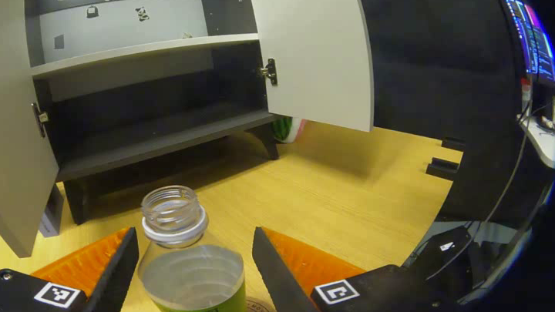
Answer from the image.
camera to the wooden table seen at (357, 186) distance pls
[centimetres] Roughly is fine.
47 cm.
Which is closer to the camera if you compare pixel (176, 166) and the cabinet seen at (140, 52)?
The cabinet seen at (140, 52).
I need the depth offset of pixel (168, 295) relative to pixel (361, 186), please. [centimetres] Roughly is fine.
-35 cm.
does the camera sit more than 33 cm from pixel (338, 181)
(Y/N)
Y.
